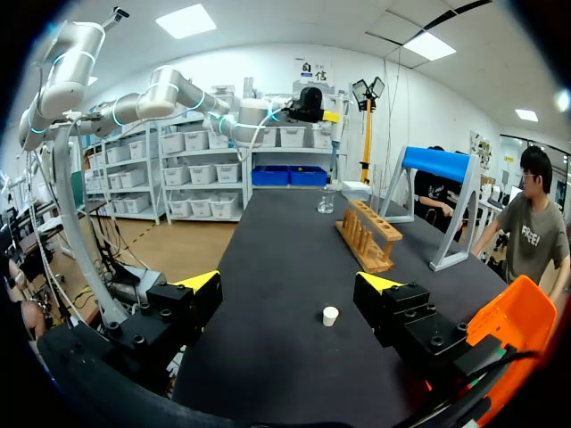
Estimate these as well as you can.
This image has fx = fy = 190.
[request] Which sits closer to the camera, the spot at (313, 323) or the spot at (384, 202), in this frame?
[reply] the spot at (313, 323)
[request] How far does the spot at (193, 191) lie from the point of view of this shot? Give it in centimeters.
[reply] 244cm
[request] What is the true 3D distance from the spot at (169, 88) to the spot at (193, 191)? Give it in centimeters.
[reply] 225cm
[request] How far is the spot at (244, 363) from where the picture was taken? Give it in centimeters.
[reply] 17cm
[request] Check whether the distance from the camera to the spot at (298, 75) exceeds 100cm.
[reply] yes
